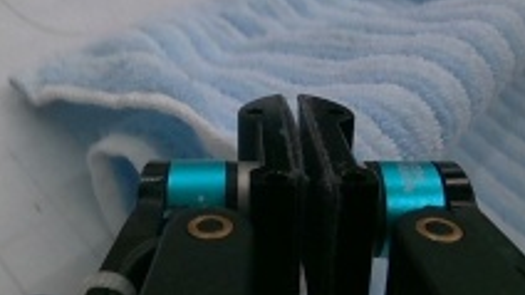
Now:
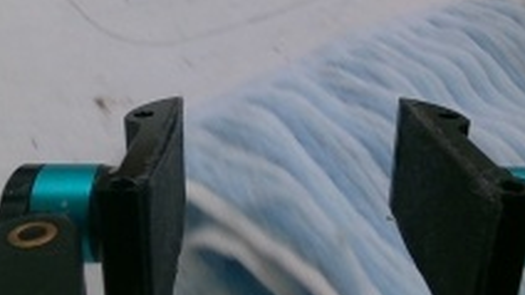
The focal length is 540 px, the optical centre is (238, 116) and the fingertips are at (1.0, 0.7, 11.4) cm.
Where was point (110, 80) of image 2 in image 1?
[43, 72]
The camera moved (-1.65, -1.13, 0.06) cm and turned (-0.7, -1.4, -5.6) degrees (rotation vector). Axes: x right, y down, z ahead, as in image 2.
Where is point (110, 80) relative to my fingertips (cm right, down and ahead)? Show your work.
Match in image 1: (43, 72)
Lens distortion: small
Corrected for the turn = (43, 72) rotated by (0.7, 1.4, 5.6) degrees = (63, 48)
Disparity in x = 63 - 110 = -47 px
Pixels from centre = 63 - 238 = -175 px
Depth = (focal length · move right - pixels from centre · move ahead) / disparity = (540 · (-1.65) - (-175) · 0.06) / (-47) = (-891 - (-10.5)) / (-47) = -880.5 / (-47) = 18.7 cm
Right of the camera = (x - centre x) · depth / focal length = (110 - 238) · 18.7 / 540 = -4.4 cm
Down from the camera = (y - centre y) · depth / focal length = (80 - 116) · 18.7 / 540 = -1.2 cm
Offset = (right, down, depth) - fingertips = (-4.4, -1.2, 18.7) - (1.0, 0.7, 11.4) = (-5.4, -1.9, 7.3) cm
Is that point where the fingertips would close? no
